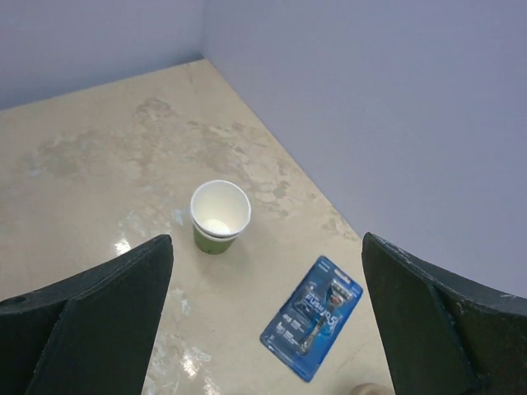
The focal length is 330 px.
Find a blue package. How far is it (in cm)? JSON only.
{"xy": [300, 333], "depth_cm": 53.2}
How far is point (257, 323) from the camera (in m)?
0.52
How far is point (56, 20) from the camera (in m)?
0.56
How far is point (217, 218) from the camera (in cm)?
47.9
